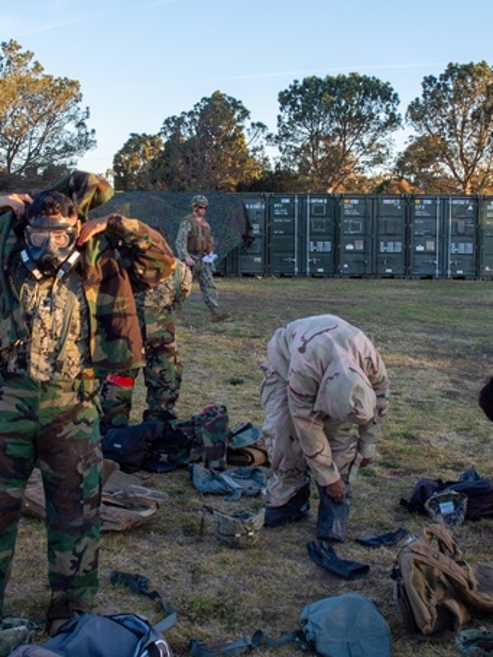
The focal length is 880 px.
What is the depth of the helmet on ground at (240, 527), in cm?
545.7
